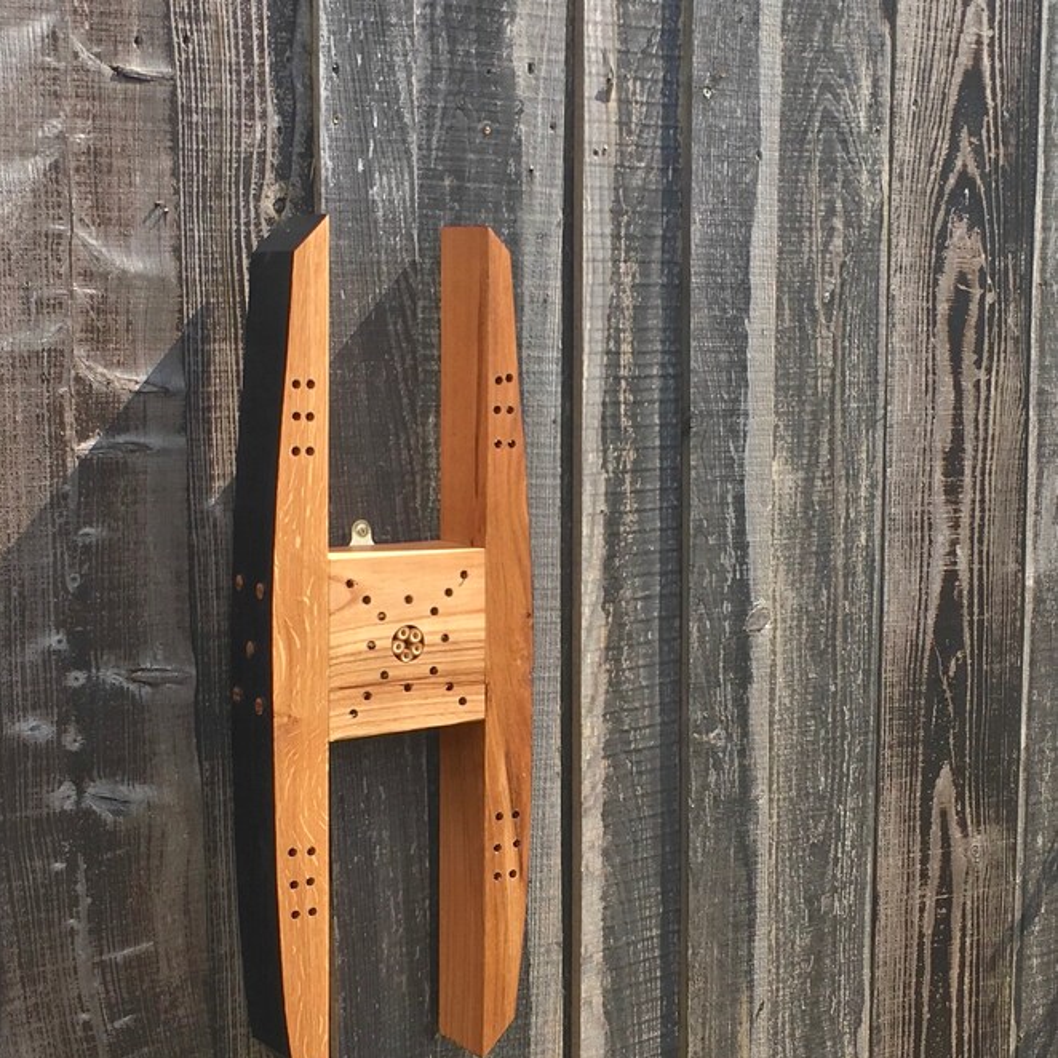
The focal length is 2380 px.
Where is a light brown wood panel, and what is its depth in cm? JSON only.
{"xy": [301, 664], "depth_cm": 137.4}
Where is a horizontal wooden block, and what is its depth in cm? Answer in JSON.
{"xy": [406, 638], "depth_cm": 143.0}
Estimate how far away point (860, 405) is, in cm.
170.6
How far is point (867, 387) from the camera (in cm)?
170.8
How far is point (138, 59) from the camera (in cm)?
138.7
